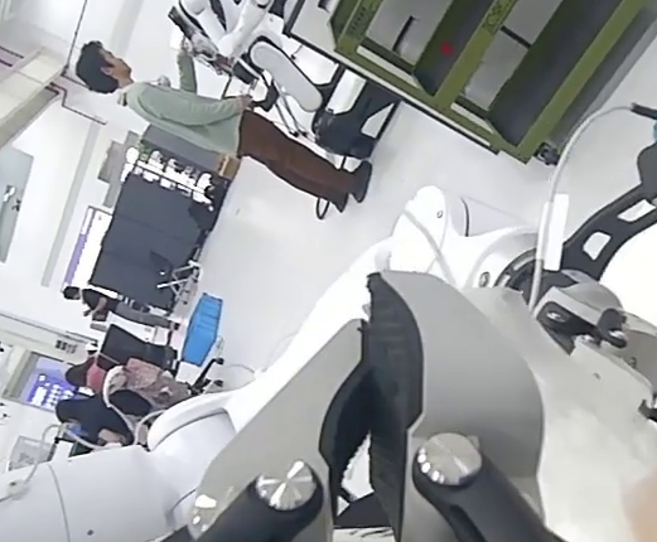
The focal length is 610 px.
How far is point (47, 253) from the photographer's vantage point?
249.10 inches

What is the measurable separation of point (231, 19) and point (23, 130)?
4.241 m

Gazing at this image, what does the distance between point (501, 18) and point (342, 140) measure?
1.743 meters

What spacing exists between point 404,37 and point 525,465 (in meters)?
1.935

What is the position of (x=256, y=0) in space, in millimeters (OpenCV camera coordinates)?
(-362, -1316, 3058)

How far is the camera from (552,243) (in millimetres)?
304

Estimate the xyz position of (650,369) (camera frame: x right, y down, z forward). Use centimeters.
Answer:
(16.2, 5.0, 28.8)

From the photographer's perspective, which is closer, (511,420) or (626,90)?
(511,420)

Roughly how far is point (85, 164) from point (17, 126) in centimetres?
79.5

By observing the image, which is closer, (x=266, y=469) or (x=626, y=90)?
(x=266, y=469)

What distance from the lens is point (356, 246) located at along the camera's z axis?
3.071m

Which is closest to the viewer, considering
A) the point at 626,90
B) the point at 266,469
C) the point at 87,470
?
the point at 266,469

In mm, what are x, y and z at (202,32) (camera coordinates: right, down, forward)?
(-623, -1158, 3065)

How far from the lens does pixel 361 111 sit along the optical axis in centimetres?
316.0

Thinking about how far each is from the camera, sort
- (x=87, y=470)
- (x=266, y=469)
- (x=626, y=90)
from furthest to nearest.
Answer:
(x=626, y=90) → (x=87, y=470) → (x=266, y=469)

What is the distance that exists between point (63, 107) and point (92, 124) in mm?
343

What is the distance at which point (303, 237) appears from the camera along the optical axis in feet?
12.585

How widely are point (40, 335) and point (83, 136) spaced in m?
2.099

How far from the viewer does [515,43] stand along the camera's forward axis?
5.911ft

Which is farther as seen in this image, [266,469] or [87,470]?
[87,470]

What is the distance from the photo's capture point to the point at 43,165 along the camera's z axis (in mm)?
6341

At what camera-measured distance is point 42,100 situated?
21.483 feet

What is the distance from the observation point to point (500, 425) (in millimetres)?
92
